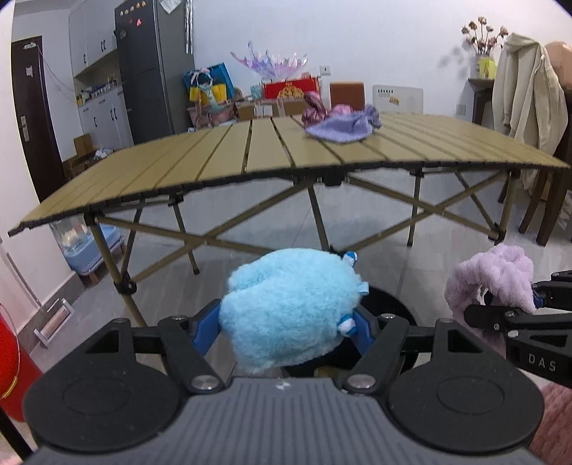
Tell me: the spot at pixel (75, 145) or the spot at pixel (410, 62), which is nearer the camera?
The spot at pixel (410, 62) is nearer the lens.

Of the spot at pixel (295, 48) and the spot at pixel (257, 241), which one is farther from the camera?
The spot at pixel (295, 48), by depth.

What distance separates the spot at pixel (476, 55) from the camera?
Approximately 1.38m.

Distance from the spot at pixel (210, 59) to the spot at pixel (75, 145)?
Close to 2.07m.

